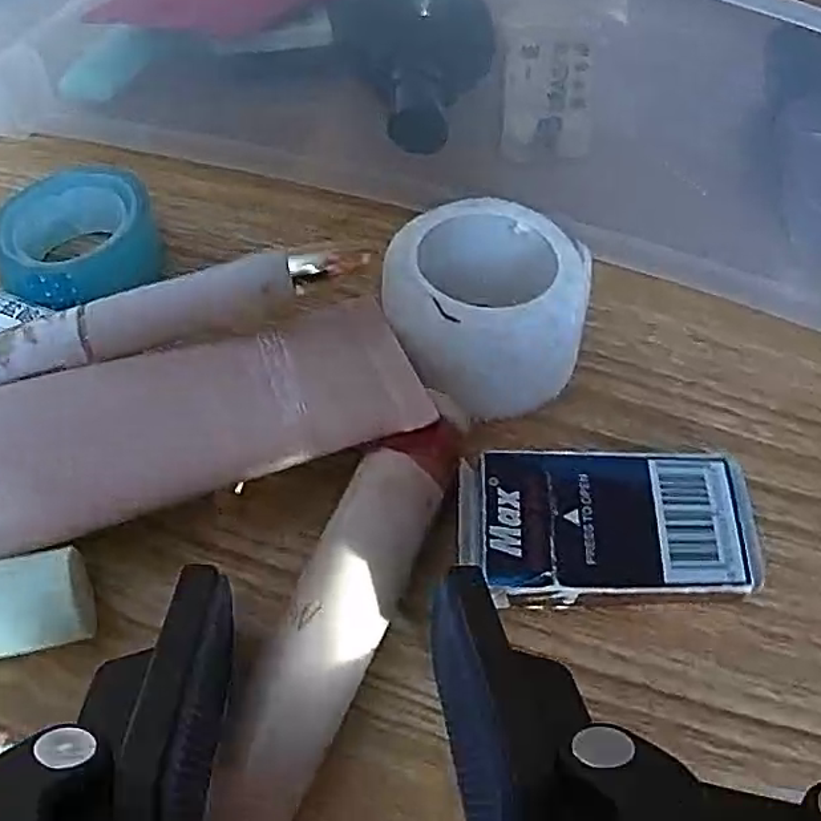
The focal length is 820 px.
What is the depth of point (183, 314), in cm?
14.5
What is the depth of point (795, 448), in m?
0.144
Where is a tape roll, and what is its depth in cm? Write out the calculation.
Position in the image: (482, 280)
Edge pixels: (382, 292), (584, 326)
Size in the image = √((584 − 382)² + (326 − 292)²) = 205 px
Physical size ≈ 3.7 cm
Depth = focal length × physical size / size in the image = 820 × 3.7 / 205 = 14.8 cm
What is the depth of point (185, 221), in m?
0.197
